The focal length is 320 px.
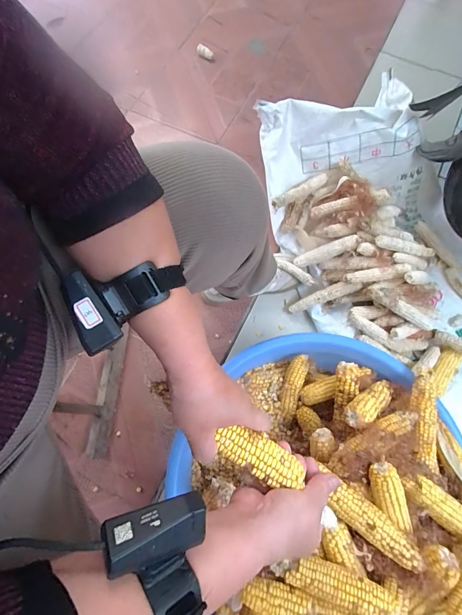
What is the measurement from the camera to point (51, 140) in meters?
0.204

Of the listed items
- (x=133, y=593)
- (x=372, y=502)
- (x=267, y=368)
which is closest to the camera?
(x=133, y=593)

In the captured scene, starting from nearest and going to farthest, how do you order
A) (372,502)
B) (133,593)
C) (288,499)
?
(133,593), (288,499), (372,502)

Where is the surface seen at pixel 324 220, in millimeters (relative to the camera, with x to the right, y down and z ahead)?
(220, -206, 752)

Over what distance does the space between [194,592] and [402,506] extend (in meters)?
0.312

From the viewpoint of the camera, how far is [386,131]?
0.720 meters

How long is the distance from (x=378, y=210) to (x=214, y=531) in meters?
0.679

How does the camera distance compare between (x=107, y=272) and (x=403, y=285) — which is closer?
(x=107, y=272)

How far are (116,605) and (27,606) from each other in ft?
0.170

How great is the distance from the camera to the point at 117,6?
112.7 centimetres

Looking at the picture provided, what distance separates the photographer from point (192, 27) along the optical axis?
1056mm

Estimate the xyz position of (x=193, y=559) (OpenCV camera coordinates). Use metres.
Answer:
(-0.028, 0.192, 0.242)

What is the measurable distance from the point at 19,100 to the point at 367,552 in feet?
1.830

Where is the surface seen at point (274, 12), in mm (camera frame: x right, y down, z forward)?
(143, -979, 1057)

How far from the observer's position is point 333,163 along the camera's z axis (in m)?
0.768

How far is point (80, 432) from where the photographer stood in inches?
26.16

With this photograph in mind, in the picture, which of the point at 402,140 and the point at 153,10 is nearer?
the point at 402,140

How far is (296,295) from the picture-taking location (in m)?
0.778

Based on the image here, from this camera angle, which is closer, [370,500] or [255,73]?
[370,500]

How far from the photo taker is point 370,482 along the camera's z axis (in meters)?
0.423

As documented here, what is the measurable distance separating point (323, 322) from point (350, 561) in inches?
17.33

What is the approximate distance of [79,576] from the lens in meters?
0.213

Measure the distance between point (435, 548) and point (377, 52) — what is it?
129.5cm
